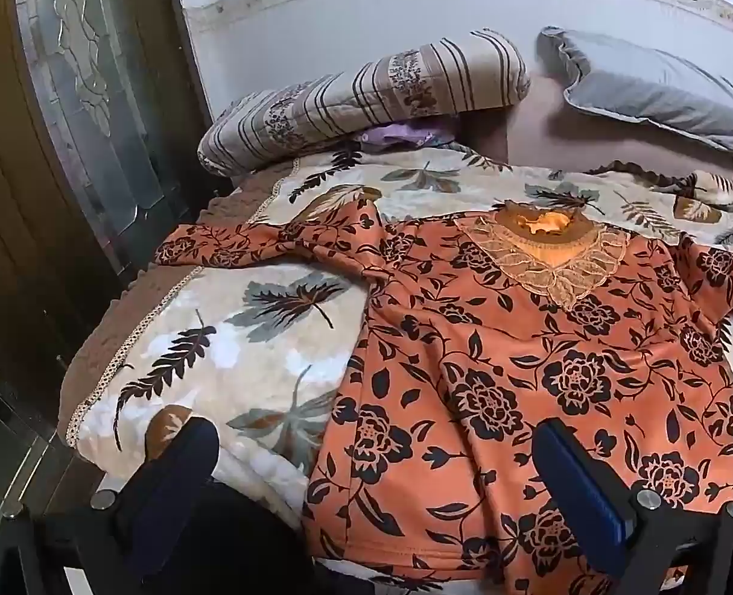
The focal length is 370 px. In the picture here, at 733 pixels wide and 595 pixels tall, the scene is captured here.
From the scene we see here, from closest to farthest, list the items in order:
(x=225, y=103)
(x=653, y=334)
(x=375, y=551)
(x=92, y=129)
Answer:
(x=375, y=551)
(x=653, y=334)
(x=92, y=129)
(x=225, y=103)

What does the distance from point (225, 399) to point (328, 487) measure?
0.504ft

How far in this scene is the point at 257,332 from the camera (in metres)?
0.424

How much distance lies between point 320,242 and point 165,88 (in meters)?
0.874

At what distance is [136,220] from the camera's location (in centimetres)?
89.8

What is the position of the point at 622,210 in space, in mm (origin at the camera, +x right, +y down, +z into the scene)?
(487, -172, 570)

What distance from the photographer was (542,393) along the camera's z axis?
0.307 meters

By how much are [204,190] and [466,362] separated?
3.615 feet

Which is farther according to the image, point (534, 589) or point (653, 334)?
point (653, 334)

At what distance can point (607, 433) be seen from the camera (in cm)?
26.1

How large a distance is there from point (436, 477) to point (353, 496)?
6.8 cm

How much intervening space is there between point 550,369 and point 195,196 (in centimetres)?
114.0

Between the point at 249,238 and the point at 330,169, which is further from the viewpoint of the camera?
the point at 330,169

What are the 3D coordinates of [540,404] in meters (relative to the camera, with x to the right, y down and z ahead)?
(0.158, 0.096, 0.300)

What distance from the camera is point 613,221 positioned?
0.550 m

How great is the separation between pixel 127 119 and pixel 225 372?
0.885 metres

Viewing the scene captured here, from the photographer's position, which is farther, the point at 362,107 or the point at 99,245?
the point at 99,245

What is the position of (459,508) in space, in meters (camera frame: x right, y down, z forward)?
(0.073, 0.166, 0.251)

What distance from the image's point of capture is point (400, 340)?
38.1 centimetres

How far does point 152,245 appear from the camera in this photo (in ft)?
3.152

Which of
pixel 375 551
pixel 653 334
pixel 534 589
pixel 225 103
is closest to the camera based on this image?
pixel 534 589

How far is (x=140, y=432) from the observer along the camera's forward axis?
0.333 meters

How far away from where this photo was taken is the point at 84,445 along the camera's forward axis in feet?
1.092
